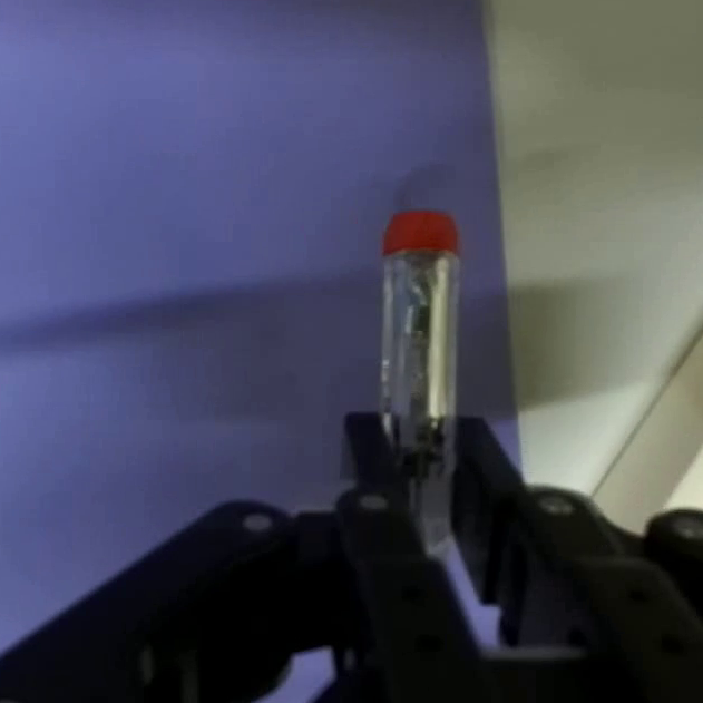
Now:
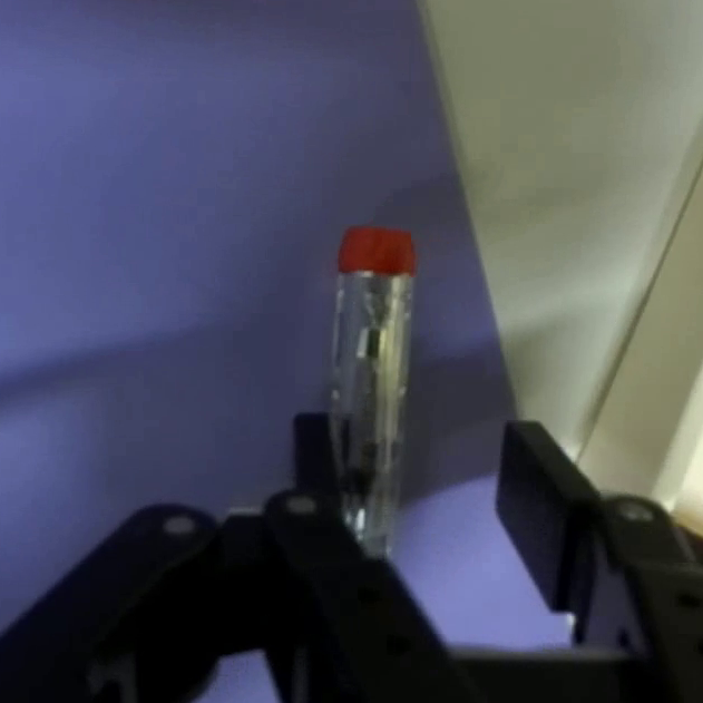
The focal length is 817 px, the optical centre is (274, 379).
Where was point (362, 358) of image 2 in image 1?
moved
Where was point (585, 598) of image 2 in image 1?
on the gripper
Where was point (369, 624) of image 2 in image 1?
on the gripper
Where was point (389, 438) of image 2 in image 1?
moved
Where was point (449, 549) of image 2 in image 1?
hidden
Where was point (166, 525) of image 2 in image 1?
on the gripper
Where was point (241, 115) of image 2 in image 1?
[320, 180]
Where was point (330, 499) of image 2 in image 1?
on the gripper
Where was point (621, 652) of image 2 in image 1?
on the gripper
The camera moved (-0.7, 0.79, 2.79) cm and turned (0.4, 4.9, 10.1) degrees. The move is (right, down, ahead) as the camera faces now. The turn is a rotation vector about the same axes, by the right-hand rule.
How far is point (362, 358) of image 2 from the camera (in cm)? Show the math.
Match in image 1: it moved, so can't triangulate
Depth by eye ≈ 16.1 cm
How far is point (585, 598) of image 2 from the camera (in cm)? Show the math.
Match in image 1: it moves with the camera, so can't triangulate
Depth by eye ≈ 12.9 cm
